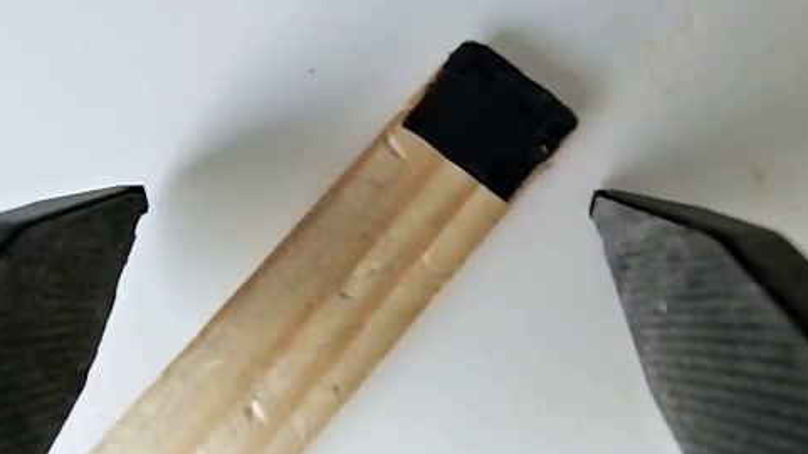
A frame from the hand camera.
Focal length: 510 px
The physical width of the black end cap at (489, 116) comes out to 2.5 cm.
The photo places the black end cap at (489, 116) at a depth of 9.6 cm.
